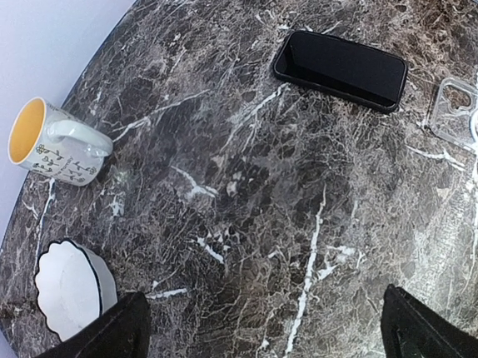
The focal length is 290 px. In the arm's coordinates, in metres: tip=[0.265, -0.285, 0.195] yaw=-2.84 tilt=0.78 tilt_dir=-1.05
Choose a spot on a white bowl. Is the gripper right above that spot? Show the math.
White bowl: pixel (75, 282)
Spot straight below the gripper: (304, 276)
Offset right in the image ≈ -0.300 m
Offset up in the image ≈ -0.030 m
Image right, in the arm's axes = (cos(yaw), sin(yaw)) = (cos(-2.84), sin(-2.84)) = (-0.955, -0.297)
Image up, in the arm's axes = (-sin(yaw), cos(yaw)) = (0.297, -0.955)
Move = offset right × image right + offset up × image up = -0.300 × (-0.955, -0.297) + (-0.030) × (0.297, -0.955) = (0.278, 0.118) m
Target = tip + move = (0.265, -0.285) + (0.278, 0.118) = (0.543, -0.167) m
Distance to move = √(0.278² + 0.118²) = 0.302 m
Lined up (within 0.02 m)? 0.302 ≥ 0.02, so no
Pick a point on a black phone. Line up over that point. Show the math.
Black phone: pixel (352, 71)
Spot straight below the gripper: (304, 276)
Offset right in the image ≈ 0.069 m
Offset up in the image ≈ 0.213 m
Image right, in the arm's axes = (cos(yaw), sin(yaw)) = (cos(-2.84), sin(-2.84)) = (-0.955, -0.297)
Image up, in the arm's axes = (-sin(yaw), cos(yaw)) = (0.297, -0.955)
Move = offset right × image right + offset up × image up = 0.069 × (-0.955, -0.297) + 0.213 × (0.297, -0.955) = (-0.003, -0.224) m
Target = tip + move = (0.265, -0.285) + (-0.003, -0.224) = (0.262, -0.509) m
Distance to move = √((-0.003)² + (-0.224)²) = 0.224 m
Already lined up (within 0.02 m)? 0.224 ≥ 0.02, so no
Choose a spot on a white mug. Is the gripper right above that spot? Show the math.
White mug: pixel (52, 145)
Spot straight below the gripper: (304, 276)
Offset right in the image ≈ -0.261 m
Offset up in the image ≈ 0.127 m
Image right, in the arm's axes = (cos(yaw), sin(yaw)) = (cos(-2.84), sin(-2.84)) = (-0.955, -0.297)
Image up, in the arm's axes = (-sin(yaw), cos(yaw)) = (0.297, -0.955)
Move = offset right × image right + offset up × image up = -0.261 × (-0.955, -0.297) + 0.127 × (0.297, -0.955) = (0.287, -0.044) m
Target = tip + move = (0.265, -0.285) + (0.287, -0.044) = (0.552, -0.329) m
Distance to move = √(0.287² + (-0.044)²) = 0.290 m
Lined up (within 0.02 m)? 0.290 ≥ 0.02, so no
